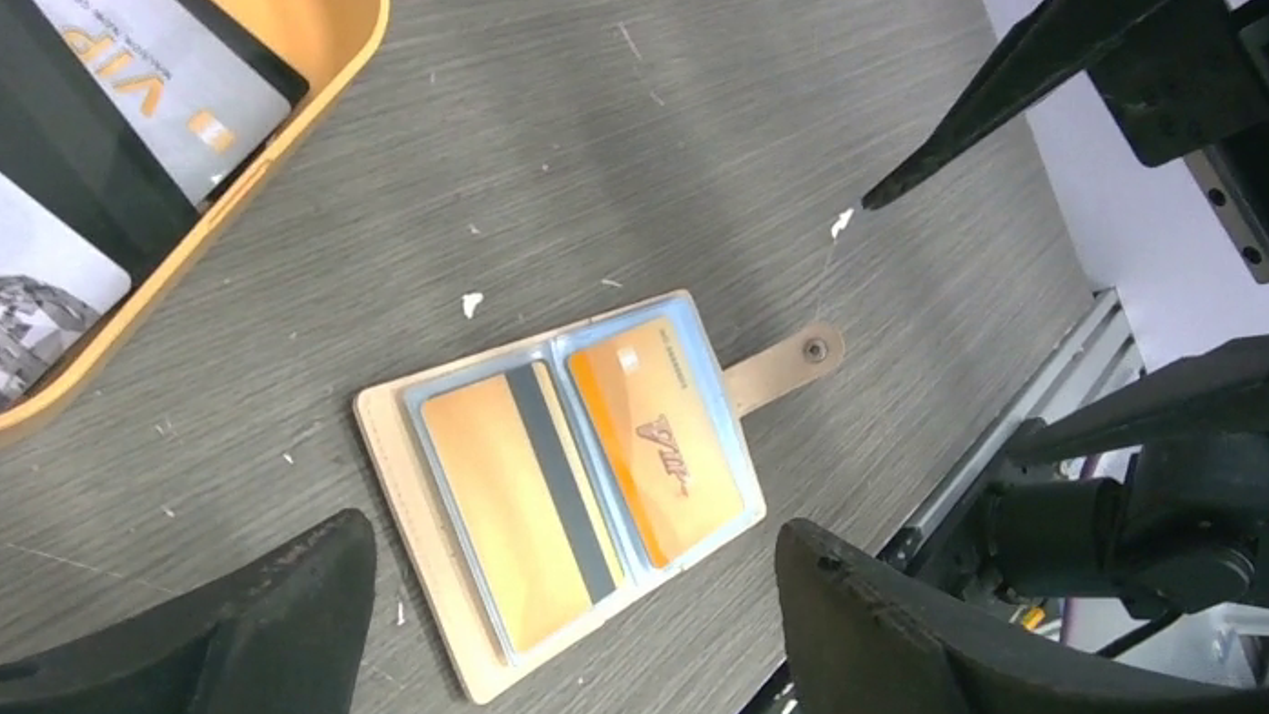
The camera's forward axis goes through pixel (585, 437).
Prompt: If the camera's axes are x right, y down, z forward, what are the coordinates of the orange card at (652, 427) relative to the camera, in centimeters?
Response: (2.5, -0.4, 29.8)

